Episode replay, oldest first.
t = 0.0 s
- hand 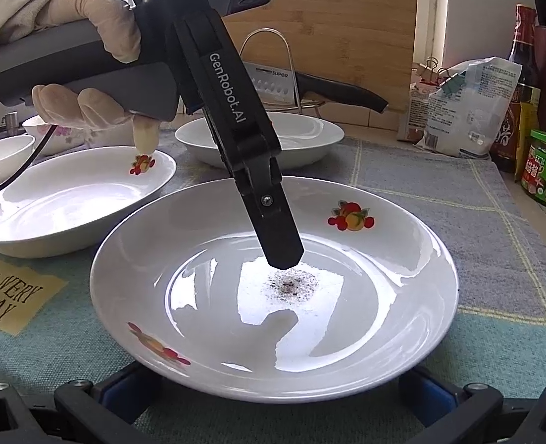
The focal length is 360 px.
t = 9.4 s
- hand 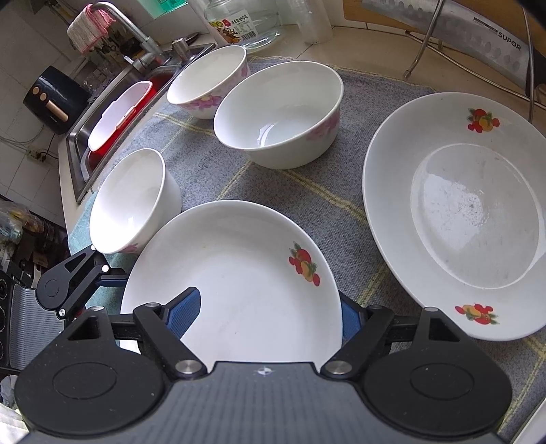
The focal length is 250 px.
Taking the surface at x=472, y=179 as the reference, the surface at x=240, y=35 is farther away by 16.6 cm.
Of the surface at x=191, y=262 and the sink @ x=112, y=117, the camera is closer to the surface at x=191, y=262.
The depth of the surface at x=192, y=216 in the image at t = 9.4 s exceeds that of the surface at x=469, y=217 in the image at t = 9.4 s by 6.2 cm.
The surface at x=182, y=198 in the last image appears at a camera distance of 25.3 cm.
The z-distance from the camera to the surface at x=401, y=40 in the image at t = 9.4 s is 22.3 cm.
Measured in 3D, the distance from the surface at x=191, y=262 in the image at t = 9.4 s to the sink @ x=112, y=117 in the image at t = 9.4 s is 56.7 cm.
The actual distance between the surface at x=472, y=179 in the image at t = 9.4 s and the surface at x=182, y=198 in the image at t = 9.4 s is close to 26.6 cm.
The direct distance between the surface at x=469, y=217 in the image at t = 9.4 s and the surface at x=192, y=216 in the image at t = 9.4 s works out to 20.7 cm.
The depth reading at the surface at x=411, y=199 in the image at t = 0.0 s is 31.7 cm.
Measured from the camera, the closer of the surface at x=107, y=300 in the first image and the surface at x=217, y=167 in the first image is the surface at x=107, y=300 in the first image.
